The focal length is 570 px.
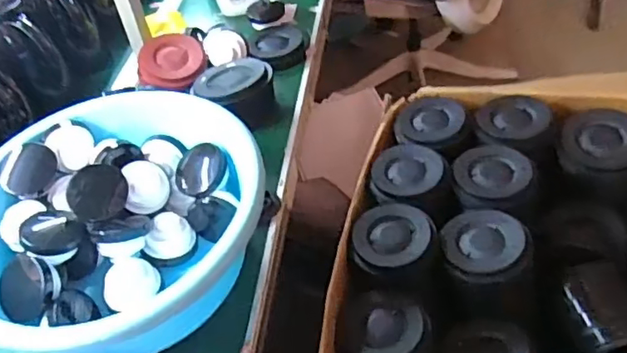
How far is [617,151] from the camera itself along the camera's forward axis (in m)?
0.895

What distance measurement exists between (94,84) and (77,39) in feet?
0.283

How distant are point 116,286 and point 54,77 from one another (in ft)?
1.549

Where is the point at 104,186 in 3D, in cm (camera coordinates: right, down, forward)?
(-28.4, 1.2, 75.0)

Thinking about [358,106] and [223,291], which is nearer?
[223,291]

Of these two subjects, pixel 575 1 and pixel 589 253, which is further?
pixel 575 1

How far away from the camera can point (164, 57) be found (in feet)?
3.220

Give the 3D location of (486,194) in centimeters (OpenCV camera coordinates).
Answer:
(24.7, 2.4, 85.7)

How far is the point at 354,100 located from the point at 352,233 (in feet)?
2.170

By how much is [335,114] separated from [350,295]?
673 millimetres

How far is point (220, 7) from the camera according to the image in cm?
115.4

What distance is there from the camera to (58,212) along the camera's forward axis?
727mm

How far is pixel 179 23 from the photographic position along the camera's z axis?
1.079 m

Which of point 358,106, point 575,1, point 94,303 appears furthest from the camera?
point 575,1

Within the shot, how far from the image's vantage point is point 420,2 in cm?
168.8

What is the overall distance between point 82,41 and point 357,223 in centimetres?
59.5

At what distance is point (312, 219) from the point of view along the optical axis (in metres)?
1.097

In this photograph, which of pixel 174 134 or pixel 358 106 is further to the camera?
pixel 358 106

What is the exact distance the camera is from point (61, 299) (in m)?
0.673

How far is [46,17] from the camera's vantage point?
985mm

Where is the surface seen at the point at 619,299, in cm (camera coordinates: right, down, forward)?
(41.3, 16.5, 83.2)

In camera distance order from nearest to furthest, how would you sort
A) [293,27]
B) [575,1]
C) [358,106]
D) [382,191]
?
[382,191], [293,27], [358,106], [575,1]

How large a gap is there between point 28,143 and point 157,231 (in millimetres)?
229
